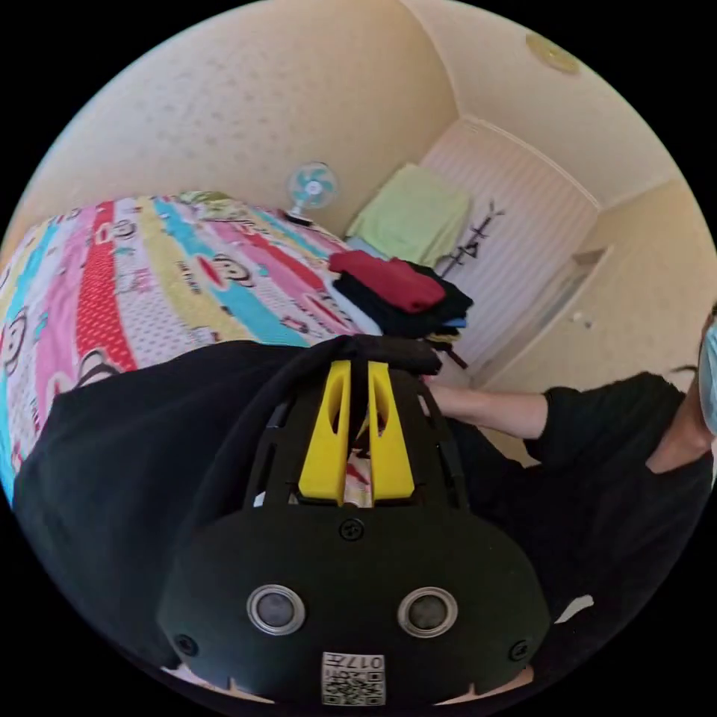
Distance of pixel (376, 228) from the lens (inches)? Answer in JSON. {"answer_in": 81.2}
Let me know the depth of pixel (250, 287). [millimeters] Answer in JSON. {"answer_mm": 528}
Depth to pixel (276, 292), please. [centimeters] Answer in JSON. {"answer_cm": 58.3}
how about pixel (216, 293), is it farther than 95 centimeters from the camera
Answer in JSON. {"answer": false}
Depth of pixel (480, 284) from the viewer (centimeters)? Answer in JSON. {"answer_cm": 215.0}
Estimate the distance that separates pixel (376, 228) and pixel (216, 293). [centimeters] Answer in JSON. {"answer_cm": 217.8}
